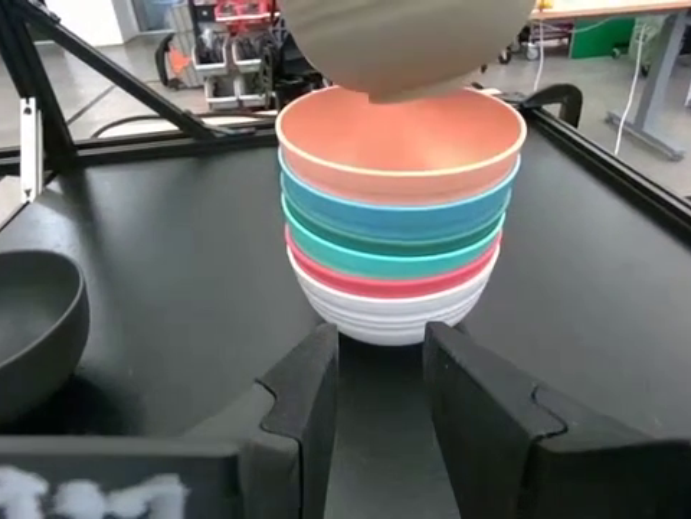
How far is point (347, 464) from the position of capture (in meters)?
0.281

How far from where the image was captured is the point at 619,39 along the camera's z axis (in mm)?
5351

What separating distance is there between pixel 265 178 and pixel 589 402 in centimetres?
48.7

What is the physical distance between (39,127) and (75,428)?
546mm

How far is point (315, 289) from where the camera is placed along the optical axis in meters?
0.303

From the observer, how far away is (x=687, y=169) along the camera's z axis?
10.407 ft

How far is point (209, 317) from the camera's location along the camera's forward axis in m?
0.403

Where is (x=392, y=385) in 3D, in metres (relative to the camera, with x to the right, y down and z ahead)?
(0.033, 0.090, 0.330)

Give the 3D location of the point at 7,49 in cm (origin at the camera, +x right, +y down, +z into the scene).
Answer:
(-46.8, -29.1, 62.7)

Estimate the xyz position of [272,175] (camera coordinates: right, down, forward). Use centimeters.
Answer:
(-10.4, -12.0, 66.0)

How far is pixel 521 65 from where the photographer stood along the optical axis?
535.5cm

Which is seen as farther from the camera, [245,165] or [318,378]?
[245,165]

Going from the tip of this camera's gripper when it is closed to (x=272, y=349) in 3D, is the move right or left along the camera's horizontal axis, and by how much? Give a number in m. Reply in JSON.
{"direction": "left", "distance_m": 0.066}

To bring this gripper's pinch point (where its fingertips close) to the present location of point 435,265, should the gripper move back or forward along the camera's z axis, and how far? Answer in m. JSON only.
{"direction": "forward", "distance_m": 0.160}

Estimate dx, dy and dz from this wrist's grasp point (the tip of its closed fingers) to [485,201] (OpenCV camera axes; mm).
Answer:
(68, -51, 144)

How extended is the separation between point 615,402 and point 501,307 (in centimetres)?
11.1

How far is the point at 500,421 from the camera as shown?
6.7 centimetres

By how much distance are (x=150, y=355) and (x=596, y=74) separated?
5.802 meters

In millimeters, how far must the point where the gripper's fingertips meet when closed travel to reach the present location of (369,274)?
166

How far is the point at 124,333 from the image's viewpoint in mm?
393

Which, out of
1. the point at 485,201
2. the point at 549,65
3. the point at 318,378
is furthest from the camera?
the point at 549,65

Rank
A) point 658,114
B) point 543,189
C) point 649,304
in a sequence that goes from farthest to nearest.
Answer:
1. point 658,114
2. point 543,189
3. point 649,304

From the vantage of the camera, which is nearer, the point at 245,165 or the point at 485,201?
the point at 485,201

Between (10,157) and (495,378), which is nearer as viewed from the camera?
(495,378)

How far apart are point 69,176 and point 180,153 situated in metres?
0.170

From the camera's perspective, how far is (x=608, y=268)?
42.9 cm

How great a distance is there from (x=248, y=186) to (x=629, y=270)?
0.456 meters
